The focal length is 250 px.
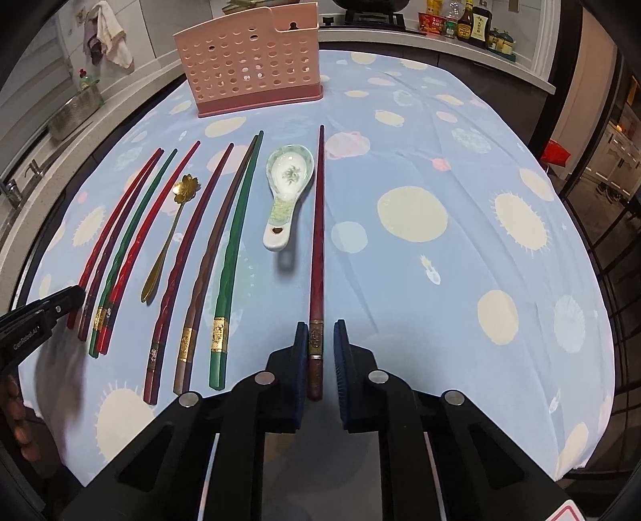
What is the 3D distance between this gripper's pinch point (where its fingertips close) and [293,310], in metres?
0.022

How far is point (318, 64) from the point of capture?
0.770 ft

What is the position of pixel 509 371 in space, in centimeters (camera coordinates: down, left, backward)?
(5.9, -10.8, -10.4)

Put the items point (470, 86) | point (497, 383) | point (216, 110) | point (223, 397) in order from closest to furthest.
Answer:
point (223, 397), point (497, 383), point (216, 110), point (470, 86)

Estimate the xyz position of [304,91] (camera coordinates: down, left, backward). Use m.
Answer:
(-0.231, 0.023, -0.262)

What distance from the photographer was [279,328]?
127 mm

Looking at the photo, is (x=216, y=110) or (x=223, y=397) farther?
(x=216, y=110)

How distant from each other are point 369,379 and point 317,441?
5.3 cm

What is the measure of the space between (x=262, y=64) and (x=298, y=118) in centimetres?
9.8

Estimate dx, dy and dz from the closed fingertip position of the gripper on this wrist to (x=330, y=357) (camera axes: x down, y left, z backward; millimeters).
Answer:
(7, -3, 11)

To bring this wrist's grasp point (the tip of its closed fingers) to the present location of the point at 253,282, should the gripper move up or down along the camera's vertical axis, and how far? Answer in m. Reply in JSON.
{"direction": "up", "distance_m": 0.029}

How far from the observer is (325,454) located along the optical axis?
93 mm

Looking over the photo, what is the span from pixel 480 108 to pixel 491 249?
306mm

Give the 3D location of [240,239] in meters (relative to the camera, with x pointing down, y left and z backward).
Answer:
(-0.020, 0.054, -0.159)

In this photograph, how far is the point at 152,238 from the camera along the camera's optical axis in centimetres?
16.7

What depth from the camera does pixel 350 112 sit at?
243 millimetres

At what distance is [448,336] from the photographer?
11.9 cm

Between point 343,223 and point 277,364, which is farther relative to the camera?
point 343,223

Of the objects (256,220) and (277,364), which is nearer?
(277,364)

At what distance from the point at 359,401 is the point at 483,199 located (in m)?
0.186

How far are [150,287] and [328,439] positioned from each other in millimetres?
146

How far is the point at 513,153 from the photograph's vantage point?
211 millimetres

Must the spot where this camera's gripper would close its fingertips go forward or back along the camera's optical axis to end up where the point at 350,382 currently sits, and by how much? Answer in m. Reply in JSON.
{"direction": "back", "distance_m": 0.051}

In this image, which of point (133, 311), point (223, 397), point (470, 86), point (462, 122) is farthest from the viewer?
point (470, 86)

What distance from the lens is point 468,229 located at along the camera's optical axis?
154 mm

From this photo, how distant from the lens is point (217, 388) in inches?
4.32

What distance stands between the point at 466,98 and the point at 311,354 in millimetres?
452
